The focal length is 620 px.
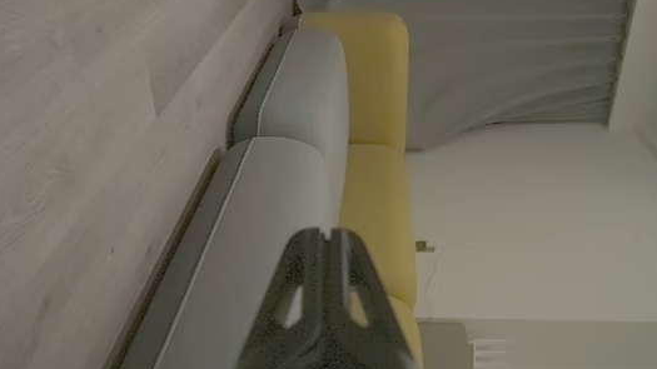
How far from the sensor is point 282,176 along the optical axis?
1693mm

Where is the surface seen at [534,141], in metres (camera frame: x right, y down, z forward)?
(1.351, -0.284, 3.981)

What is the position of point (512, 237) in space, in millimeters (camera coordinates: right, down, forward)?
(914, 260, 3038)

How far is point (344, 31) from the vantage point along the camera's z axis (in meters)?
3.017

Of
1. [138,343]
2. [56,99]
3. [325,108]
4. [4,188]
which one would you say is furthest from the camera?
[325,108]

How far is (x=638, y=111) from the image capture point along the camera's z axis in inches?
161.69

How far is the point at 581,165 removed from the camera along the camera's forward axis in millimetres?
3713

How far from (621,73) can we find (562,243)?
1601 mm

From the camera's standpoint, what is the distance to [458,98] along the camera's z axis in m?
3.899

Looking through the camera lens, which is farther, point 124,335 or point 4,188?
point 124,335

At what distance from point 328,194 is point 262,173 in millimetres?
281

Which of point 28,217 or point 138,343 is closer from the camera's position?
point 28,217

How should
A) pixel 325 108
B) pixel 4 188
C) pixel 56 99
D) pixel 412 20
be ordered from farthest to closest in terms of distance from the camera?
1. pixel 412 20
2. pixel 325 108
3. pixel 56 99
4. pixel 4 188

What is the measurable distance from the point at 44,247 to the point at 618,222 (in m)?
2.978

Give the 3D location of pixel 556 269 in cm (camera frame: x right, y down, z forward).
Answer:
(105.8, 39.5, 283.2)

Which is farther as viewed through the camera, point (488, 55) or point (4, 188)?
point (488, 55)

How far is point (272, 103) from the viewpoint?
6.879 feet

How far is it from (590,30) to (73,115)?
11.843 ft

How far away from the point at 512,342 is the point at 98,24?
212.3cm

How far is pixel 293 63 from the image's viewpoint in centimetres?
244.3

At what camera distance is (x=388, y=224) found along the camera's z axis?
2517mm

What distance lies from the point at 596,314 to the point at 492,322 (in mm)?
456

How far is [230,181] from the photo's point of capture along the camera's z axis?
167.4 centimetres
